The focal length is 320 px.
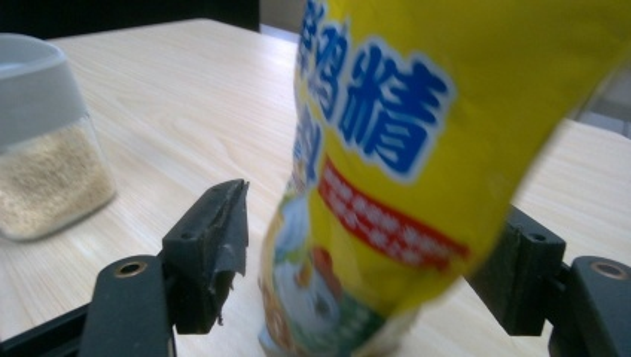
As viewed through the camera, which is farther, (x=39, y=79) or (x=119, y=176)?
(x=119, y=176)

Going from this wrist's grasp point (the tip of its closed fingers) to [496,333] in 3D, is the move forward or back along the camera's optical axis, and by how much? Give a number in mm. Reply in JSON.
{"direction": "forward", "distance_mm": 69}

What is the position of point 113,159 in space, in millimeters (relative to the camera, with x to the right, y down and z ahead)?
(-179, -16, 287)

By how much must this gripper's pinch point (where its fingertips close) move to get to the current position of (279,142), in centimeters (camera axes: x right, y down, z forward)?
(-4.4, -4.2, 20.8)

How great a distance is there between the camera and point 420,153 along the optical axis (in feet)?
0.166

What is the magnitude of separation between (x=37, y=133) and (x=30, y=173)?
29 mm

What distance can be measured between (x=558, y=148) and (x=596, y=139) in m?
0.059

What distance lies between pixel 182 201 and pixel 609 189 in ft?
1.194

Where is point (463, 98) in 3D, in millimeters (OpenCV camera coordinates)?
(21, -11, 46)

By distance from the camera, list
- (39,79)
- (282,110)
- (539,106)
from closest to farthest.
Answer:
(539,106) → (39,79) → (282,110)

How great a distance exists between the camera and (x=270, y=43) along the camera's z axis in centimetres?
58.5

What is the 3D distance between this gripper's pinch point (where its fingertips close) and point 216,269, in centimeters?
5.3

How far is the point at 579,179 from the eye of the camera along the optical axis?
29.5 cm

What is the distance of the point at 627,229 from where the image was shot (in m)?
0.247

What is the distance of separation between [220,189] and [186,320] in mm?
34

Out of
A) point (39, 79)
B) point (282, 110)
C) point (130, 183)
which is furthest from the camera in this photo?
point (282, 110)

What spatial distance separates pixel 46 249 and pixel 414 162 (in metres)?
0.246

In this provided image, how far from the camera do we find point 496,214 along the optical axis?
5.1cm

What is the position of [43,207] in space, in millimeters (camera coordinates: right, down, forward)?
(-172, 19, 204)

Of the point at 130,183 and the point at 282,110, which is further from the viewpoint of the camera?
the point at 282,110

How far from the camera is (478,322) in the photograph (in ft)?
0.609

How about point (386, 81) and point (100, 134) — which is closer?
point (386, 81)

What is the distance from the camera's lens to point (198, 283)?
0.067 m

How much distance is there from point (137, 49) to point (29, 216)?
42.1 centimetres

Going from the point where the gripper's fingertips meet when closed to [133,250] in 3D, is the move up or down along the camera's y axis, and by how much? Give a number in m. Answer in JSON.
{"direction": "down", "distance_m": 0.040}

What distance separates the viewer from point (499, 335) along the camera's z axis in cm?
18.0

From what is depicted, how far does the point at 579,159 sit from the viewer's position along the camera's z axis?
1.049 ft
